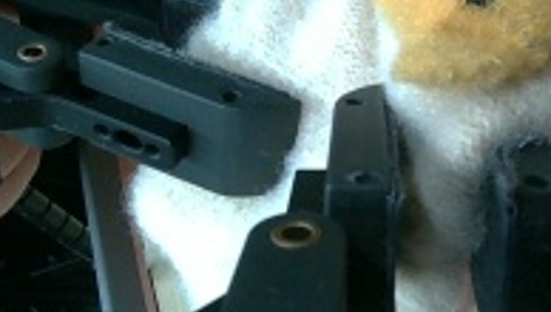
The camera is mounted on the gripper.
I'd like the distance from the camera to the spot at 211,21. 13.5 centimetres
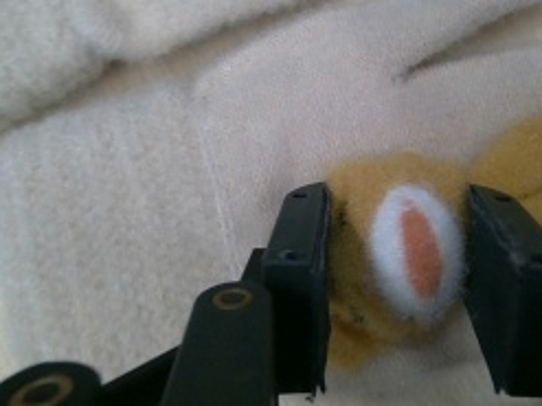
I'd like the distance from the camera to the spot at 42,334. 13.2 centimetres
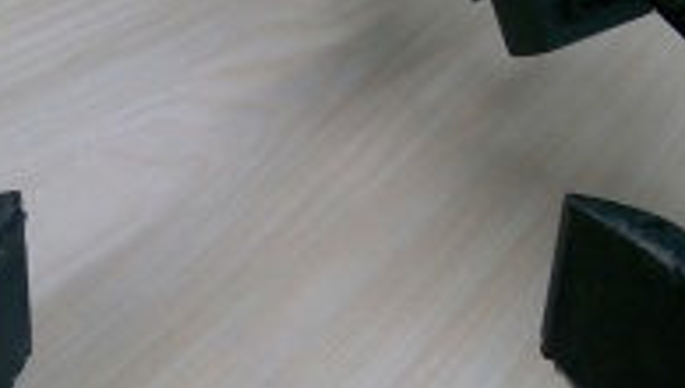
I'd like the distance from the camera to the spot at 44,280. 21.2 centimetres
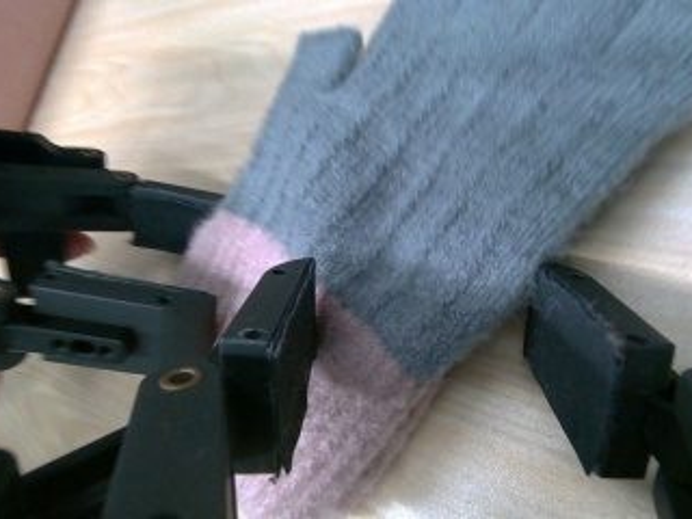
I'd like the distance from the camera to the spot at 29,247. 16.0 centimetres
